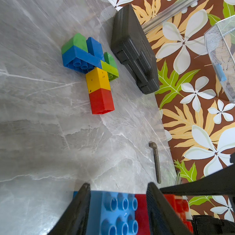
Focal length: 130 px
Query: Teleop check — nudging the hand 580 mm forward, would it still be short of the black case at pixel [134, 53]? Answer yes or no.
Result: No
Query: What lateral offset do the fingertips have to make up to be aligned with the black case at pixel [134, 53]?
Result: 47 mm to the right
